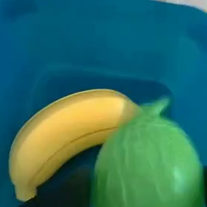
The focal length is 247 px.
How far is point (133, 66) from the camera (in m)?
0.173
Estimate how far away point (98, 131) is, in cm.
14.7
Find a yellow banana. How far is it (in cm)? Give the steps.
Location: (67, 135)
Endpoints: (10, 174), (116, 91)
Size in the image = √((116 − 10)² + (174 − 91)²) = 135 px
True size ≈ 7.9 cm
Distance from the camera = focal length × true size ÷ size in the image = 247 × 7.9 ÷ 135 = 14.5 cm
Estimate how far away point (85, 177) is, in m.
0.095
